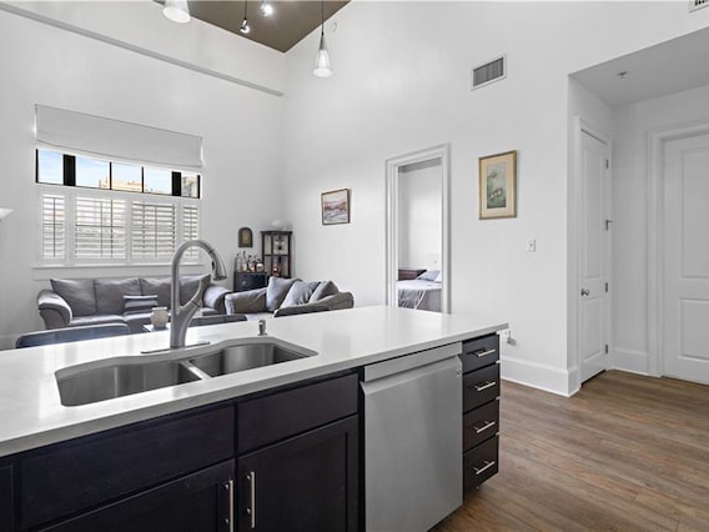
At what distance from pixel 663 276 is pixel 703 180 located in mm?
933

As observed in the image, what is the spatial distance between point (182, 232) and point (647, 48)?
5.99 meters

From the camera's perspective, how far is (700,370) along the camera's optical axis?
352 centimetres

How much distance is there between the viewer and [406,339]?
1608 millimetres

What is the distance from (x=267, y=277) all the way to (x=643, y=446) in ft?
17.7

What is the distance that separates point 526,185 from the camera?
11.8ft

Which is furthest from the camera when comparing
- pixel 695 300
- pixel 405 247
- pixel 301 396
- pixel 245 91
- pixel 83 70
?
pixel 405 247

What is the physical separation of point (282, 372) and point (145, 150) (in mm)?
5741

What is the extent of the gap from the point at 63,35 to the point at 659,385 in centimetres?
796

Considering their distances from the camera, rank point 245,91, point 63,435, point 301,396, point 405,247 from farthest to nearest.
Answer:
point 405,247 > point 245,91 > point 301,396 > point 63,435

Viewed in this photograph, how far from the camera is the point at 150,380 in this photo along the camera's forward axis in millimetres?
1402

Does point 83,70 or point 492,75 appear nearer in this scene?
point 492,75

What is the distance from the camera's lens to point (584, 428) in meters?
2.67

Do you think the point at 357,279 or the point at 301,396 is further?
the point at 357,279

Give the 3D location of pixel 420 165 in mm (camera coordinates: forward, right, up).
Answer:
(7539, 1288, 1974)

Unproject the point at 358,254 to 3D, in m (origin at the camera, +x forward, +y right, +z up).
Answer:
(5.52, 0.06, 0.17)

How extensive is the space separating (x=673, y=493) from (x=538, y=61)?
11.1ft

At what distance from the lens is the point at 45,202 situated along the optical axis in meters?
5.03

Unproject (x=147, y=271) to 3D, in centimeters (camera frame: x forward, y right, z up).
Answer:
(582, -312, -9)

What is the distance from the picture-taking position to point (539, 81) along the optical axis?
11.4 feet

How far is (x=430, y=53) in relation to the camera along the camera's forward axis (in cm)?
443

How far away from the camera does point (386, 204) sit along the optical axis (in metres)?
5.08

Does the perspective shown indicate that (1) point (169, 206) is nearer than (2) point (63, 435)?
No
